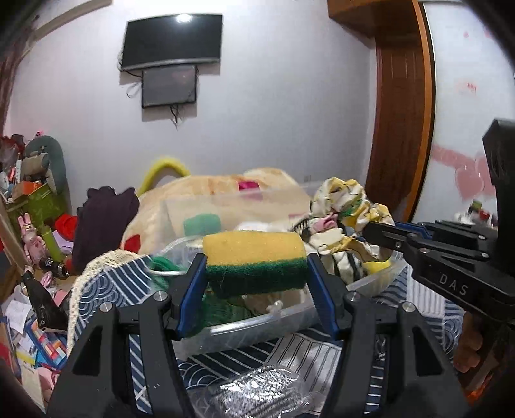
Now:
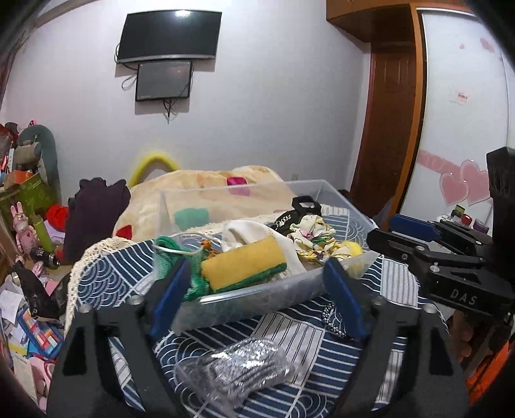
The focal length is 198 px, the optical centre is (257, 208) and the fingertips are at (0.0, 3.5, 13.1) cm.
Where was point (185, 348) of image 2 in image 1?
[192, 375]
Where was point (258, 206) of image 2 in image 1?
[271, 211]
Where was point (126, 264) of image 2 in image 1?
[128, 280]
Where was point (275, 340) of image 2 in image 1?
[292, 367]
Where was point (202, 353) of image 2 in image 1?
[210, 381]
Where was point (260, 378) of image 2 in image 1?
[275, 410]
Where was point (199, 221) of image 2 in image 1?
[210, 228]
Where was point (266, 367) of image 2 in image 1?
[282, 398]
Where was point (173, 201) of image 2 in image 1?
[182, 209]
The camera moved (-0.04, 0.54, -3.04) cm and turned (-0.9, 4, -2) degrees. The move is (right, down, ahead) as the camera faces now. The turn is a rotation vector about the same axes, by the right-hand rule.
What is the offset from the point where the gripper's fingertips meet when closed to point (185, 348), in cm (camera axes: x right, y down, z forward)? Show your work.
In image 1: (192, 375)
Lens distortion: too large to triangulate
Estimated depth ≈ 15.0 cm
Right of the camera ≈ -7.2 cm
Down from the camera ≈ 13.9 cm
From the fingertips = (right, down, depth) - fingertips = (-7.2, 13.9, 15.0) - (0.0, 3.5, 13.1) = (-7.2, 10.4, 1.9) cm
Would the fingertips close on that exact spot? no
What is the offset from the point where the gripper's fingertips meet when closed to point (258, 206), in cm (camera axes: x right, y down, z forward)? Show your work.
In image 1: (271, 211)
Lens distortion: small
Without the rotation = (271, 211) rotated by (0.9, -4, 2) degrees = (257, 208)
Disparity in y = 208 - 206 = 2 px, too small to triangulate
Estimated depth ≈ 29.8 cm
Right of the camera ≈ 0.0 cm
Down from the camera ≈ -0.2 cm
From the fingertips = (right, down, depth) - fingertips = (0.0, -0.2, 29.8) - (0.0, 3.5, 13.1) = (0.0, -3.7, 16.7) cm
Would the fingertips close on that exact spot? no
